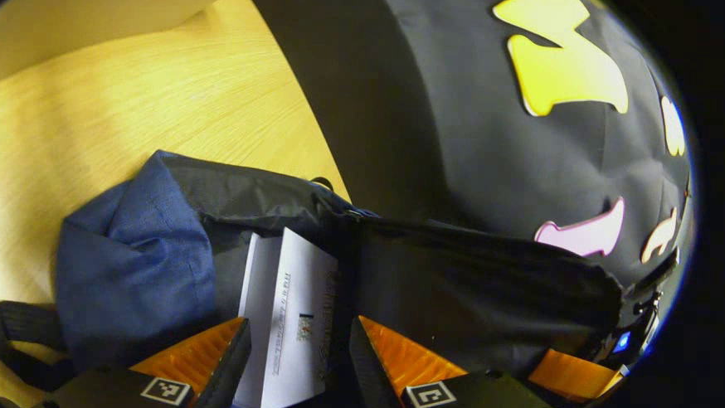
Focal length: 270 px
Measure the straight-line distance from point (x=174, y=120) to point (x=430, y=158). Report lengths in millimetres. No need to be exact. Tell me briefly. Best guess: 322 millimetres.
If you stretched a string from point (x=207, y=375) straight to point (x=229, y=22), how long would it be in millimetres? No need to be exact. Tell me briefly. That's roughly 363 millimetres.
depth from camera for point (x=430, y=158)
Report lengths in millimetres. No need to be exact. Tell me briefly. 373 millimetres or so.
